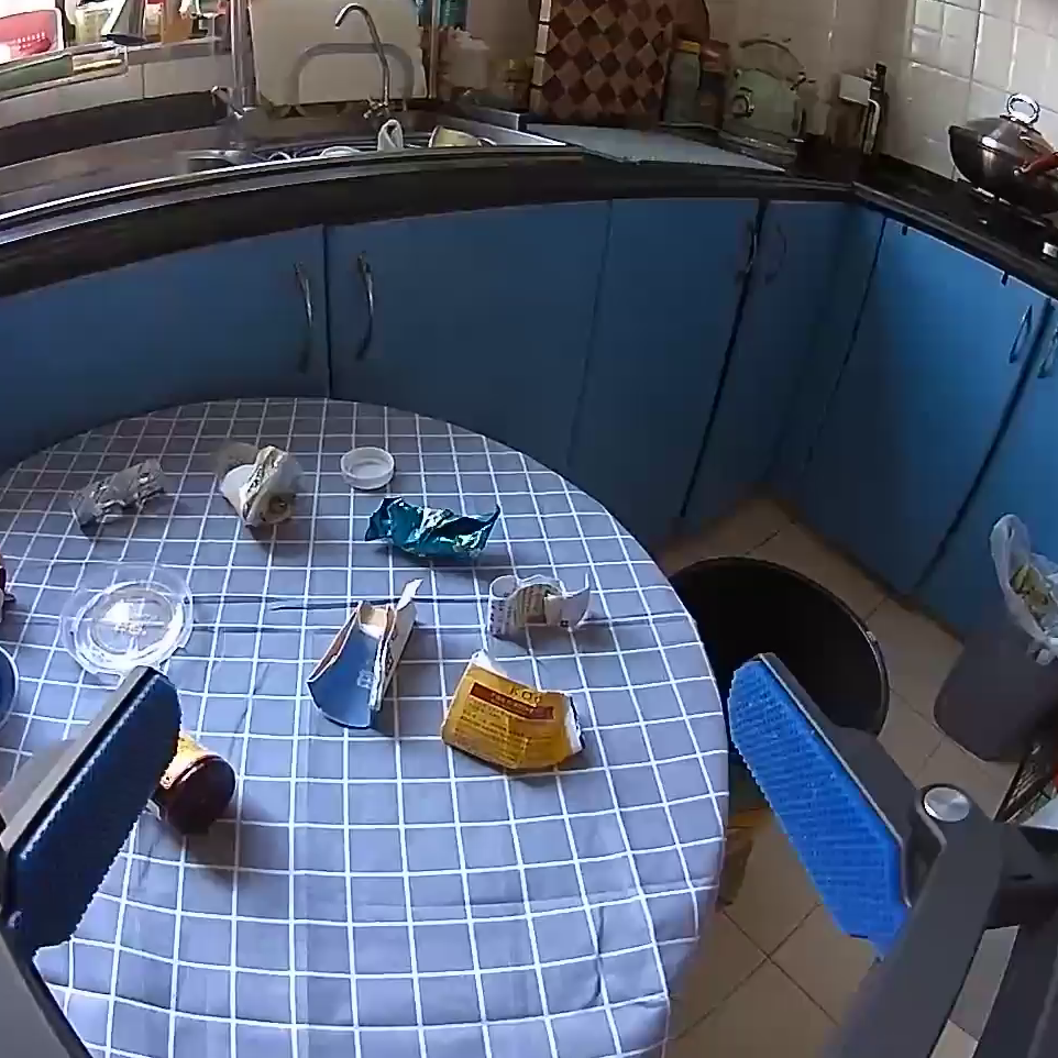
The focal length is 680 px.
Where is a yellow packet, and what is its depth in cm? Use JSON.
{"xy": [499, 720], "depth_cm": 31.8}
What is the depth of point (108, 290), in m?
0.50
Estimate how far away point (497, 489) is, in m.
0.51
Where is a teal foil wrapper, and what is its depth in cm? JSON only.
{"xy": [420, 531], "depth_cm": 43.5}
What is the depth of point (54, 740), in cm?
30.8
